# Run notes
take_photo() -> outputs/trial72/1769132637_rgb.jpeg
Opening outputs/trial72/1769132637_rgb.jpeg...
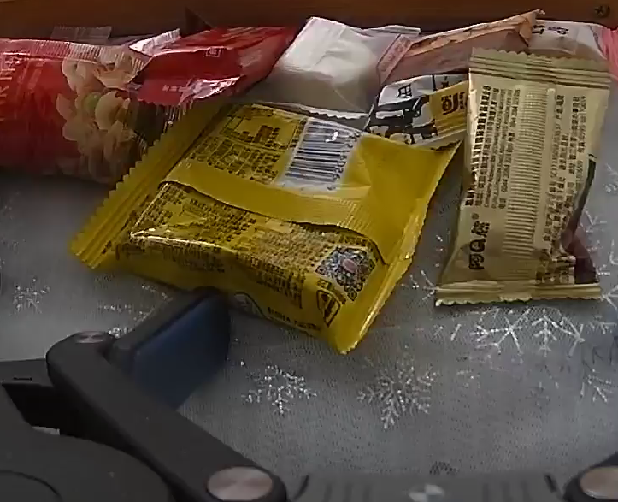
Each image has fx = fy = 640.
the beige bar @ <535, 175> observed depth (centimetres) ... 16
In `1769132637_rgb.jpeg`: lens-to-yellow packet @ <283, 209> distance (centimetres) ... 16
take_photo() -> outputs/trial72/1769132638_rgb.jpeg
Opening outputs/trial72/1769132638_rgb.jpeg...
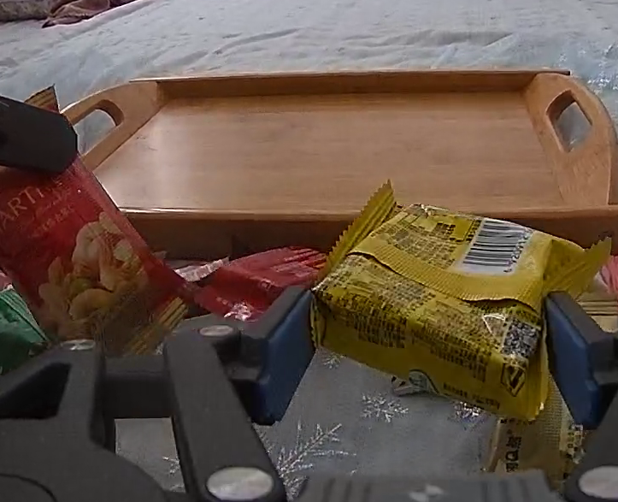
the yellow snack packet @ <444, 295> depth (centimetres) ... 14
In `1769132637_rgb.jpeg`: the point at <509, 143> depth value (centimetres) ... 16
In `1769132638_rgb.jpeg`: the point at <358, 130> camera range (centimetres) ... 44
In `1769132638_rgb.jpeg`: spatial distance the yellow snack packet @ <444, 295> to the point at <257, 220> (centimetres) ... 17
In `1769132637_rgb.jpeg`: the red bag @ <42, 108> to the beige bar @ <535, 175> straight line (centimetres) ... 14
